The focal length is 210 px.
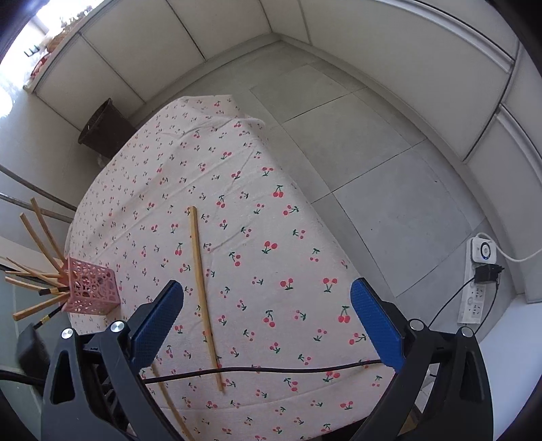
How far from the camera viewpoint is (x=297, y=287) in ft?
0.660

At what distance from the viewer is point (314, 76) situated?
0.665m

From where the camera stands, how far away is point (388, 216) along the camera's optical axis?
0.436 m

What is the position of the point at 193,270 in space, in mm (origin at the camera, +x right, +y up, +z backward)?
(-91, -57, -244)

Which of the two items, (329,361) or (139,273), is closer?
(329,361)

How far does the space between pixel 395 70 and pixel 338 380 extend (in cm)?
66.2

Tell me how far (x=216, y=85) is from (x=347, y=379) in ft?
3.672

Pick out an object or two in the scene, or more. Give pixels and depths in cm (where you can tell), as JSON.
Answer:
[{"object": "cherry-print tablecloth", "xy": [257, 210], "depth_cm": 24.3}, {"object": "black cable", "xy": [271, 370]}]

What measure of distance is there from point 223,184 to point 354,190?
34.8 cm

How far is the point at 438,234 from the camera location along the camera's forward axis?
1.245 ft

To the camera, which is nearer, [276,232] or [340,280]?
[340,280]

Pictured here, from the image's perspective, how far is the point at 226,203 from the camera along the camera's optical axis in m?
0.260

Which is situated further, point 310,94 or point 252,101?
point 252,101

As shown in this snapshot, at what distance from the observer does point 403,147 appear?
0.473 m

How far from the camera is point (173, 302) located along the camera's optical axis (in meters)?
0.096

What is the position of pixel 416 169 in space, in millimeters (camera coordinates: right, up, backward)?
(403, 148, -443)

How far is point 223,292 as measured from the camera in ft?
0.732

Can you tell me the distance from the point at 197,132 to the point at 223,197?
151 mm
